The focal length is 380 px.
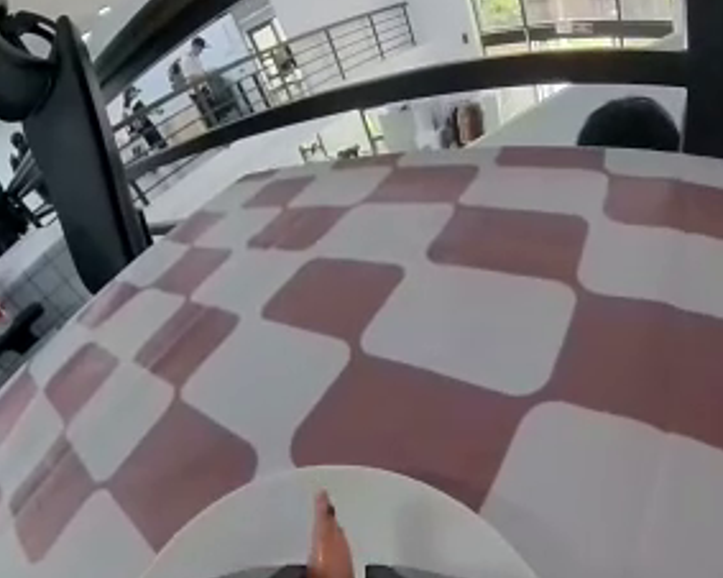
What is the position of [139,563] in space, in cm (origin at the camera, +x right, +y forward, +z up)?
(-9.6, 12.2, -11.4)

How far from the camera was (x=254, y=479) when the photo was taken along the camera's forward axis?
142 mm

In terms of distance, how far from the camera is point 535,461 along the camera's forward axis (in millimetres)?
113

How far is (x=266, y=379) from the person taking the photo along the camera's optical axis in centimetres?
18.9

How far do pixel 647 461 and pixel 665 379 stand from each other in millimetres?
35

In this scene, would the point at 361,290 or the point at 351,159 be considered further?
the point at 351,159

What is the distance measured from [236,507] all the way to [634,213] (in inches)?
9.79

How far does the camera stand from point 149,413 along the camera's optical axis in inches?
7.82

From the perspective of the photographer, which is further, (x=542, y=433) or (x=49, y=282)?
(x=49, y=282)

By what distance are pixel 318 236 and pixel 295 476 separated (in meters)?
0.204

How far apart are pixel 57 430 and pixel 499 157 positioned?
39.5 cm

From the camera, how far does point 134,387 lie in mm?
225

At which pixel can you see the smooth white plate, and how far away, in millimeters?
(226, 530), 116 millimeters

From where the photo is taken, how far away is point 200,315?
26.6 centimetres

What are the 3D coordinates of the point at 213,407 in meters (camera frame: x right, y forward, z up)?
(-0.077, 0.185, -0.060)

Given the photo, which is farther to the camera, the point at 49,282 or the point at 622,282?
the point at 49,282

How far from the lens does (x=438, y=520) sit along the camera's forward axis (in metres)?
0.100

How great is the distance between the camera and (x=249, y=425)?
0.168m
